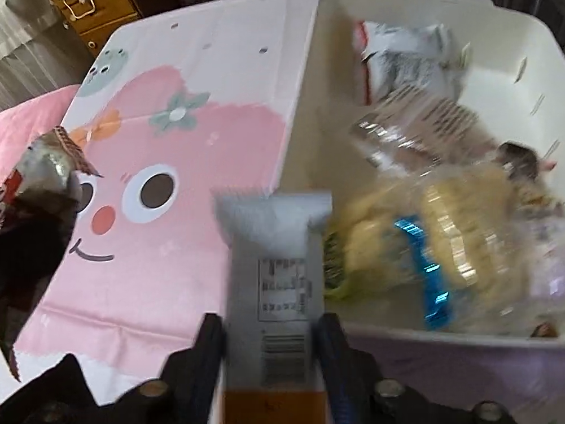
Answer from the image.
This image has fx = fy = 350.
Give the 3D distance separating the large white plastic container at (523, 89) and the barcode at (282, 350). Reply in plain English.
The straight-line distance between the large white plastic container at (523, 89) and the barcode at (282, 350) is 389 millimetres.
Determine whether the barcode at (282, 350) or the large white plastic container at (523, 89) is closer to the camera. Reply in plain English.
In this photo, of the barcode at (282, 350) and the large white plastic container at (523, 89), the one closer to the camera is the barcode.
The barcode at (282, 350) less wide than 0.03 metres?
yes
